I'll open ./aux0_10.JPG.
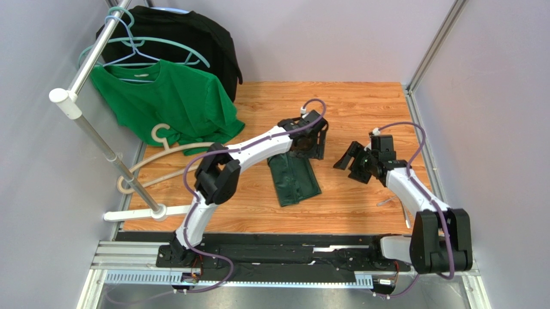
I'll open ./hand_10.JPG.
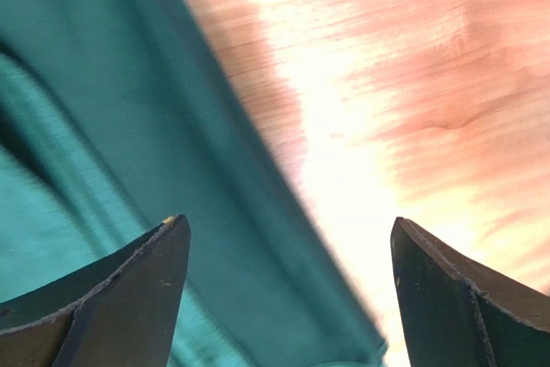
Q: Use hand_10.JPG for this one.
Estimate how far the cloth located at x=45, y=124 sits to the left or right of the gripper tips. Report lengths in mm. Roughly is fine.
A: left 97 millimeters
